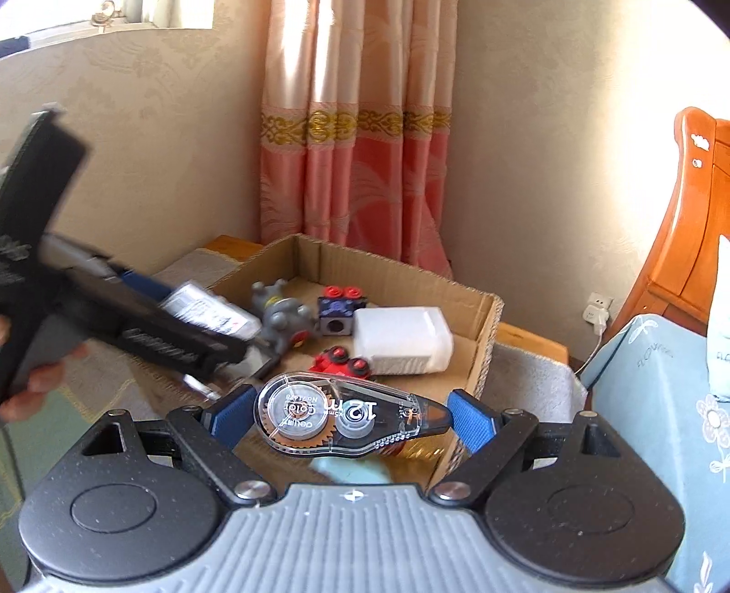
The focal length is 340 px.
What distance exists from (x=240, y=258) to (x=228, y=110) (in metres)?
0.249

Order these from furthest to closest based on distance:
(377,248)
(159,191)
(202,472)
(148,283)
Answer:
(377,248), (159,191), (148,283), (202,472)

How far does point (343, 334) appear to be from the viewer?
34.9 centimetres

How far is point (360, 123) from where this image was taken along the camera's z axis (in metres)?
0.608

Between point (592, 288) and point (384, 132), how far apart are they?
83.2cm

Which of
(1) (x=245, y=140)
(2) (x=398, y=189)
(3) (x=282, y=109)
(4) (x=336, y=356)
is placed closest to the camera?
(4) (x=336, y=356)

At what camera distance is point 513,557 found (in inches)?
1.47

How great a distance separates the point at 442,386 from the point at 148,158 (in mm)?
460

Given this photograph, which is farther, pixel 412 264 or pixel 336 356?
pixel 412 264

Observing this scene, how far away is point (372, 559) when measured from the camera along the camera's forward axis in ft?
0.132

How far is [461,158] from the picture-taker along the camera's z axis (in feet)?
2.974

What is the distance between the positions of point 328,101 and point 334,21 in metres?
0.132

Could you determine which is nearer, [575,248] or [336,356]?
[336,356]

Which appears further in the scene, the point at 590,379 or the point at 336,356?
the point at 590,379

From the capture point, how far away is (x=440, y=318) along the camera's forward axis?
0.316 meters

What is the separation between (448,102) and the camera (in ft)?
2.419

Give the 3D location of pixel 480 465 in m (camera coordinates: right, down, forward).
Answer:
(0.027, 0.032, 0.064)

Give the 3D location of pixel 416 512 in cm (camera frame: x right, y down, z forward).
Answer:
(1.1, 3.5, 5.1)

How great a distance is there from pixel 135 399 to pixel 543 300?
1.138 meters

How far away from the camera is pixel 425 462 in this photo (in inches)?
9.35

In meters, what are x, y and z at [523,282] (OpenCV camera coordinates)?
(0.564, -0.102, 1.021)

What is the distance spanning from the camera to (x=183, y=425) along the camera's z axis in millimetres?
78

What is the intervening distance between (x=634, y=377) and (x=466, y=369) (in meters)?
0.631
